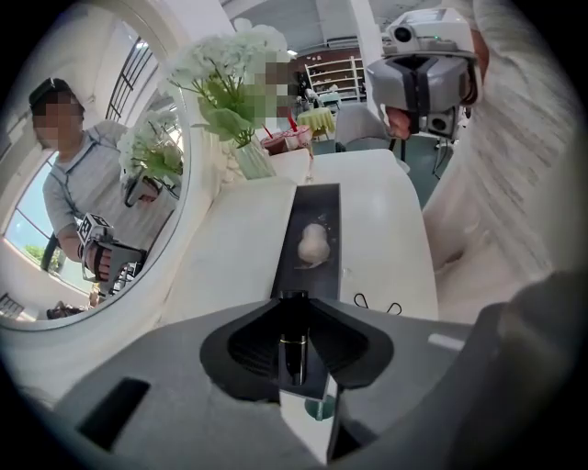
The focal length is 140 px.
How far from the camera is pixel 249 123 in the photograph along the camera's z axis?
5.49 inches

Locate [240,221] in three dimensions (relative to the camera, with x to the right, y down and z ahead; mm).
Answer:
(-74, -13, 181)

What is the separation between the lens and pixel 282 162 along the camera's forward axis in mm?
382

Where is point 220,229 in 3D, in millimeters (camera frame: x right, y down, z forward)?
(-104, -3, 182)

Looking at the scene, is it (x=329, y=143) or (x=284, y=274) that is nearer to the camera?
(x=284, y=274)

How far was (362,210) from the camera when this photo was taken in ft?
1.040

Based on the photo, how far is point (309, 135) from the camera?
391 millimetres

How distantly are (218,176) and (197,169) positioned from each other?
0.131 ft

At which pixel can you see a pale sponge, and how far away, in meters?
[313,243], 0.168 meters

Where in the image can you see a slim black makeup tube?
(294, 352)

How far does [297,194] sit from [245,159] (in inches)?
4.01

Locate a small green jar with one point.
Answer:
(319,409)

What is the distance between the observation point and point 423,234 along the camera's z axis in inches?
9.61

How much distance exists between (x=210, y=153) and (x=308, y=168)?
0.771 feet

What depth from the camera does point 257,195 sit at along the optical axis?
200 millimetres

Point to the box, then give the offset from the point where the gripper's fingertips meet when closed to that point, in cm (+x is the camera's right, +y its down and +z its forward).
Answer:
(319, 207), offset (3.2, -9.3, 10.9)

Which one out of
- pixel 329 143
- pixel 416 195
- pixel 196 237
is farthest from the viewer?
pixel 329 143

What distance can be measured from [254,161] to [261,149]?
0.025 metres

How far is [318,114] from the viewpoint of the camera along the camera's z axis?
2.234 metres

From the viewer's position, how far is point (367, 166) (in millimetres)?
402

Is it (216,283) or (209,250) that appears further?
(209,250)
